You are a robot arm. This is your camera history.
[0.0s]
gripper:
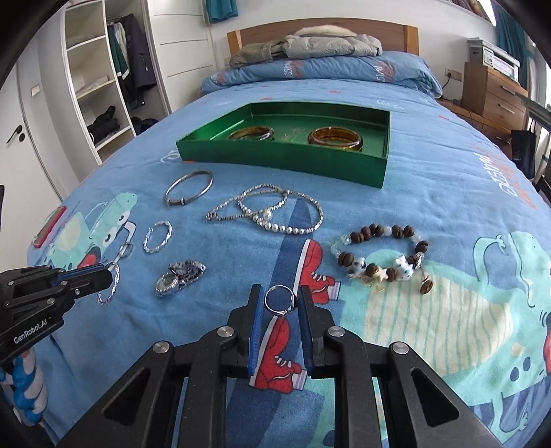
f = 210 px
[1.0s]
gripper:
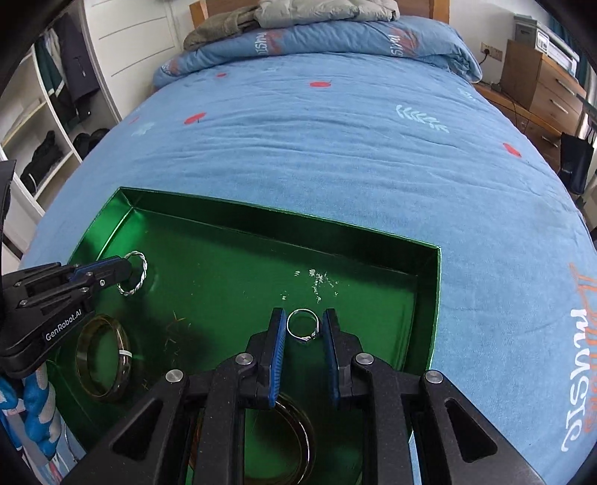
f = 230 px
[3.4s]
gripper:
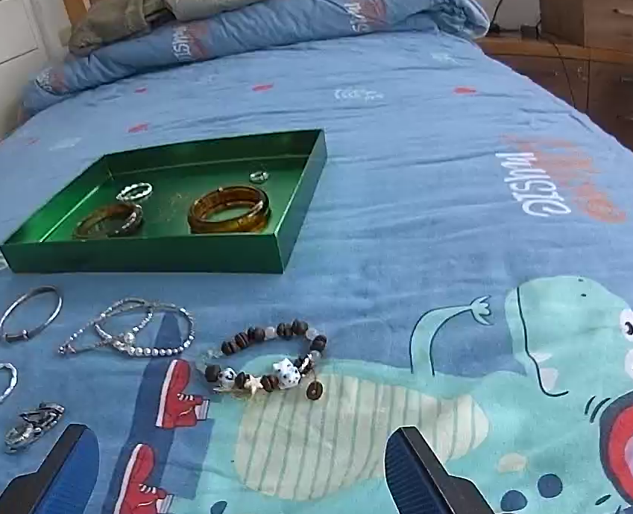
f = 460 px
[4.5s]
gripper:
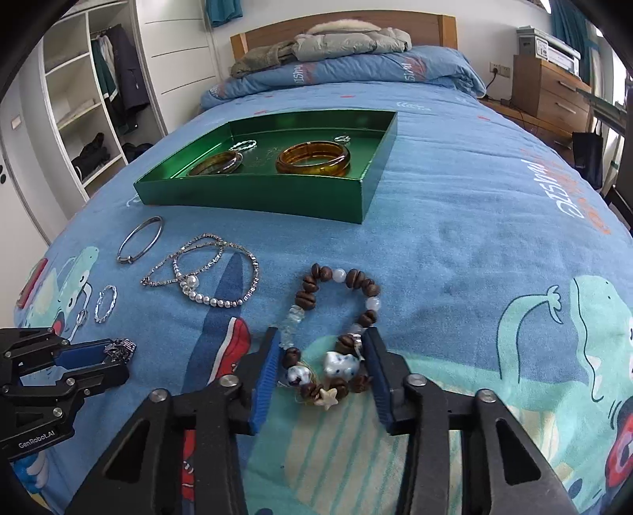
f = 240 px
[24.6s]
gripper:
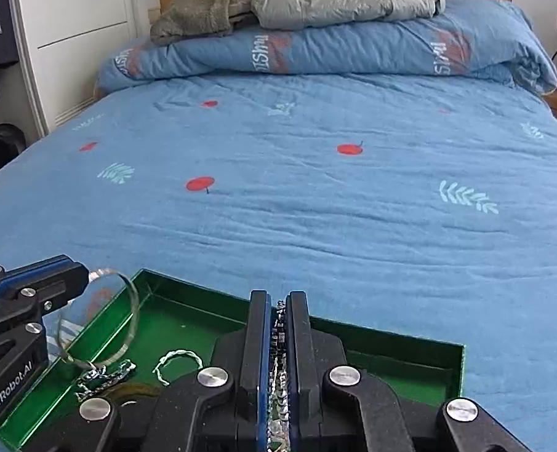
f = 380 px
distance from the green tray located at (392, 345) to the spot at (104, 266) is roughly 32.9 cm
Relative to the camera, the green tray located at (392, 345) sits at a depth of 28.0 cm.
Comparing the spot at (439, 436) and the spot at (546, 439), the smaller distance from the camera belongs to the spot at (439, 436).
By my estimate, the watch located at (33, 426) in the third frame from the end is 24.8 cm from the camera.
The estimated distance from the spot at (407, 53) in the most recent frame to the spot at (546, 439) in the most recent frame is 104.7 cm.
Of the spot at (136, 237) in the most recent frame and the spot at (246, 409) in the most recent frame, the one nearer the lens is the spot at (246, 409) in the most recent frame.
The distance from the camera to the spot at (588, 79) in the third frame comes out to 141.6 cm.
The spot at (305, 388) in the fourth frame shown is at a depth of 9.4 cm.
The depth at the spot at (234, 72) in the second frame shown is 55.6 cm.
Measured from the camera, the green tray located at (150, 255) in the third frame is 35.8 cm away.
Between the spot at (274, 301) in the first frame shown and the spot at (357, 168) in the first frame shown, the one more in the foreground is the spot at (274, 301) in the first frame shown.
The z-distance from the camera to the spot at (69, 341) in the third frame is 31.0 cm.
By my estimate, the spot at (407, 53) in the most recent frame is 98.6 cm from the camera.
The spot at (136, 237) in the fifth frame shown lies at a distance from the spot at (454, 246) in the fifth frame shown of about 38.9 cm.
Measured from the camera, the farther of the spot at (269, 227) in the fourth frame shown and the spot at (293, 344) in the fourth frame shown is the spot at (269, 227) in the fourth frame shown.
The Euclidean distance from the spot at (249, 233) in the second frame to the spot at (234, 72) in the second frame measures 72.6 cm.
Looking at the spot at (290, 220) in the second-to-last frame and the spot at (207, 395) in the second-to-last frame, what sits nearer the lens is the spot at (207, 395) in the second-to-last frame.
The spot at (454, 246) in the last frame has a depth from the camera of 40.5 cm.
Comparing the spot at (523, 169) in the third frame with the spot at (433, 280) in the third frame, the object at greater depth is the spot at (523, 169) in the third frame.
